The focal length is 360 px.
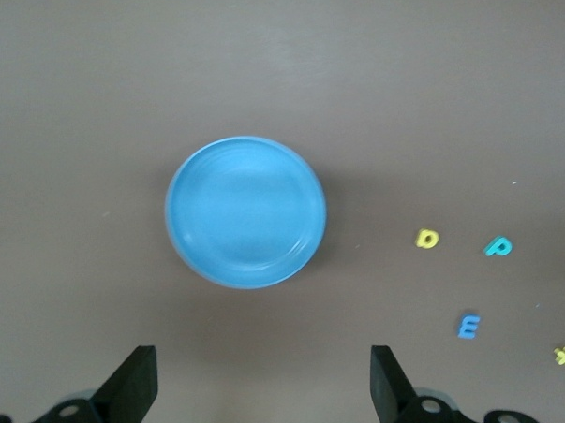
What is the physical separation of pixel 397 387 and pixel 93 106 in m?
0.462

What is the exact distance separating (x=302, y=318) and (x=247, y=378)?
5.19 inches

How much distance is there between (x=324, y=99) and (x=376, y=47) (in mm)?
84

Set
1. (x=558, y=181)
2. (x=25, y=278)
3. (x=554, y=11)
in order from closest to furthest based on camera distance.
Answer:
1. (x=554, y=11)
2. (x=558, y=181)
3. (x=25, y=278)

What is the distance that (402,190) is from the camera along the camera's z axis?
1.540 ft

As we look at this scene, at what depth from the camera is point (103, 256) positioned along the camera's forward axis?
49.6cm

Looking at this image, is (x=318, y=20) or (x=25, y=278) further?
(x=25, y=278)

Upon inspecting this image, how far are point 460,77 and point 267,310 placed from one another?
0.393 meters

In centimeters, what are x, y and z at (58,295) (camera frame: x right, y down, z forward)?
(-31.6, 11.9, 51.2)

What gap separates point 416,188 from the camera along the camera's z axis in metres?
0.469

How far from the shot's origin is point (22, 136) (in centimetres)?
45.3

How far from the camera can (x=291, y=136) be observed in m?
0.452

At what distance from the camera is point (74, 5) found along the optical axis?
0.414 metres

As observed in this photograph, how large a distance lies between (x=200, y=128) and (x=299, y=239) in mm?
187

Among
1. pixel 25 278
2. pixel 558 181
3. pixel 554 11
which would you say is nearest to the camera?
pixel 554 11

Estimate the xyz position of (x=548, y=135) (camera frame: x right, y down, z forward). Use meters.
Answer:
(0.336, -0.096, 0.450)

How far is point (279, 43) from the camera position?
0.424 m

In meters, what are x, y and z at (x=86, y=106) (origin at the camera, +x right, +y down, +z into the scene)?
(-0.238, -0.128, 0.443)

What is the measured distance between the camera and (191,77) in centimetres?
43.4

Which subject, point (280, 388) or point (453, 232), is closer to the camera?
point (453, 232)

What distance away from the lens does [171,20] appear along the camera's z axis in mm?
418

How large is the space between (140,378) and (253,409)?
1.632 feet

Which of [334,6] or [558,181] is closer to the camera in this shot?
[334,6]
